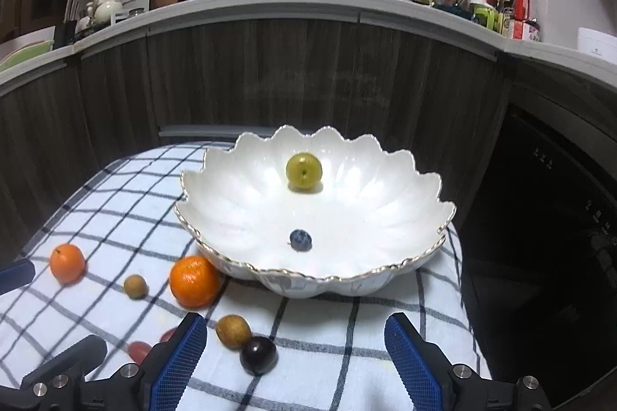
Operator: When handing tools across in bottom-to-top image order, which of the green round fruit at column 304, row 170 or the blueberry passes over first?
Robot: The blueberry.
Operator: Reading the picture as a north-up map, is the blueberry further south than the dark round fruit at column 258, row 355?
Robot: No.
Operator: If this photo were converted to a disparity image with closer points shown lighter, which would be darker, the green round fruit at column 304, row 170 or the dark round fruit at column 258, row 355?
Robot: The green round fruit.
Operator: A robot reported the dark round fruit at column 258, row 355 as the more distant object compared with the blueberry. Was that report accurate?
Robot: No.
